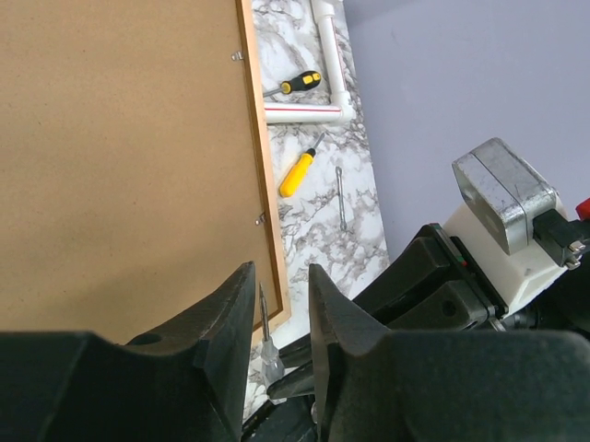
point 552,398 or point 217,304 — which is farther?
point 217,304

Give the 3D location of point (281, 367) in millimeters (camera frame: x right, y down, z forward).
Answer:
(-10, 83, 209)

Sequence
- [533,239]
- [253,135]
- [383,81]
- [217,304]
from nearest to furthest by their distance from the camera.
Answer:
1. [217,304]
2. [533,239]
3. [253,135]
4. [383,81]

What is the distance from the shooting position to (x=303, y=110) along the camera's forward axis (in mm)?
495

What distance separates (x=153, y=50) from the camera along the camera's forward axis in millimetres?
290

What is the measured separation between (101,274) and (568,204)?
67.5 centimetres

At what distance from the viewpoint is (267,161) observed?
1.310ft

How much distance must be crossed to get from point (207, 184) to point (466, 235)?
232mm

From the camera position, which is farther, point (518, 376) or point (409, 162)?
point (409, 162)

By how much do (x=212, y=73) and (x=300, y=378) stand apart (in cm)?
28.2

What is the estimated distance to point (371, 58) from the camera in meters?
0.710

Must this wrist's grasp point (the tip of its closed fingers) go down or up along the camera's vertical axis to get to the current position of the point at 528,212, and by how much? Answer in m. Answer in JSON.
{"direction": "up", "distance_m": 0.024}

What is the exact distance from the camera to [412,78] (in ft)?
2.228

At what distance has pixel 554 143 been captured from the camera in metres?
0.584

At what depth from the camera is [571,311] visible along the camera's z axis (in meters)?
0.205

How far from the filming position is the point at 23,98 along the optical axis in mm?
218

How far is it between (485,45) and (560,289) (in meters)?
0.552

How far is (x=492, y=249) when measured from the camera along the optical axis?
0.592 ft

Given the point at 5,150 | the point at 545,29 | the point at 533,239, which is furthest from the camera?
the point at 545,29

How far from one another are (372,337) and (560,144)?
669mm

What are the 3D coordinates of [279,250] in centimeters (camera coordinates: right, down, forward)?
(-2.1, 2.8, 42.0)

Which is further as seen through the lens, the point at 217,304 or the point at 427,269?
the point at 427,269

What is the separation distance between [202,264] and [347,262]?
32.4 cm

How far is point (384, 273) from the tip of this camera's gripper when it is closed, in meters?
0.080

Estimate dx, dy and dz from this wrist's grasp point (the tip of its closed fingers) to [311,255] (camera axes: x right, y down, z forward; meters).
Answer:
(0.025, 0.025, 0.373)

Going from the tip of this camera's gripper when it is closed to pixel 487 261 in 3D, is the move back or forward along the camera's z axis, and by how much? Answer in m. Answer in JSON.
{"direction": "forward", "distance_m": 0.035}

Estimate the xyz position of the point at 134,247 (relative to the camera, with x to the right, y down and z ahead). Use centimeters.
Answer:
(-12.7, 1.7, 27.9)
